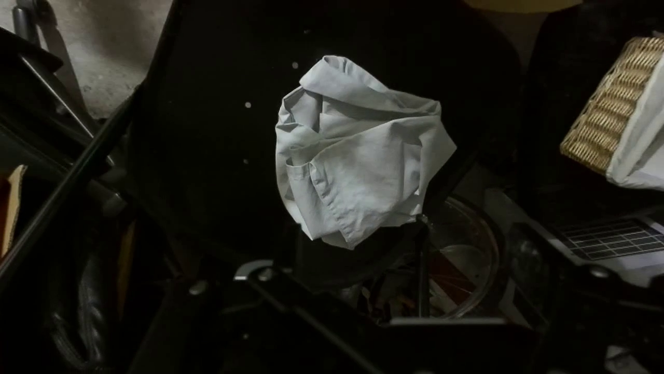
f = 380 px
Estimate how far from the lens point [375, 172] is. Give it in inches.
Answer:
17.4 in from the camera.
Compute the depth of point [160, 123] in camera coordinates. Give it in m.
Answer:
Estimated at 0.435 m.
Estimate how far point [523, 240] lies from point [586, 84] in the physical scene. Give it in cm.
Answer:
About 77.2 cm, straight-line.
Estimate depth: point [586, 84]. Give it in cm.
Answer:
Somewhere near 74.9 cm.
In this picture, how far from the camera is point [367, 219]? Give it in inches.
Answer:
That's 18.1 in.
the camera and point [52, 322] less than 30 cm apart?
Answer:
no
